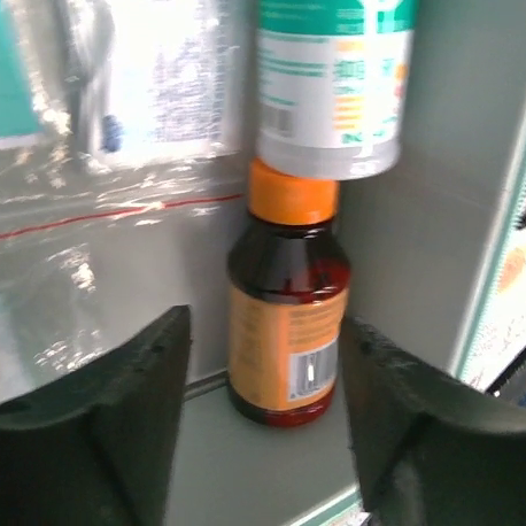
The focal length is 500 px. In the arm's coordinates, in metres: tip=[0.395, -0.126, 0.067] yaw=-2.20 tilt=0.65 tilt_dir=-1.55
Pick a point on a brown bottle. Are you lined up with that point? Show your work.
Brown bottle: at (286, 319)
Spot straight below the gripper: (225, 280)
Offset right in the picture ≈ 0.014 m
Offset up in the picture ≈ -0.011 m
Picture right, in the arm's axes = (cos(yaw), sin(yaw)) = (cos(-2.20), sin(-2.20)) = (-0.589, -0.808)
Picture up, in the arm's axes = (-sin(yaw), cos(yaw)) = (0.808, -0.589)
Move = offset right × picture right + offset up × picture up = 0.014 × (-0.589, -0.808) + (-0.011) × (0.808, -0.589) = (-0.017, -0.005) m
Target = tip + move = (0.395, -0.126) + (-0.017, -0.005) = (0.378, -0.131) m
Length of the move = √((-0.017)² + (-0.005)²) = 0.018 m
Lined up (within 0.02 m)? 0.018 < 0.02, so yes
